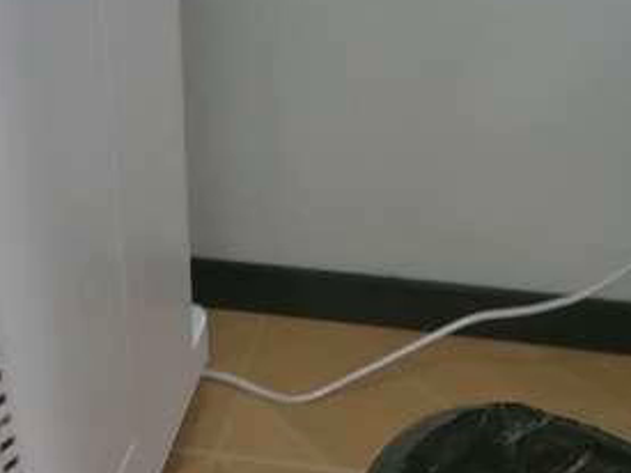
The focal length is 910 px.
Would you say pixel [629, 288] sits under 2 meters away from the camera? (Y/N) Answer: Y
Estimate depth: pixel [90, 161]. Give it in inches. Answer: 18.6 inches
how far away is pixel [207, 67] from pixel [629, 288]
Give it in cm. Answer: 46.9 centimeters
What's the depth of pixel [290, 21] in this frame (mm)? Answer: 846 millimeters
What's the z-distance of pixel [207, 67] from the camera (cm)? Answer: 87.8 centimeters
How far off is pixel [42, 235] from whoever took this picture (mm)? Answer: 423 millimeters
